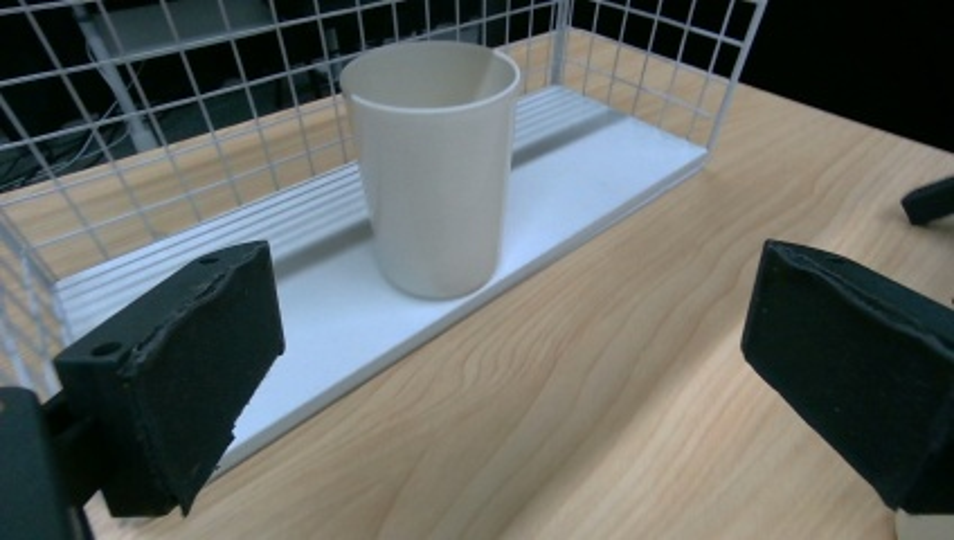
For the cup located at column 428, row 91, is its width over 3 cm?
=> Yes.
What length does the cup located at column 428, row 91 have in centimeters?
=> 11.5 cm.
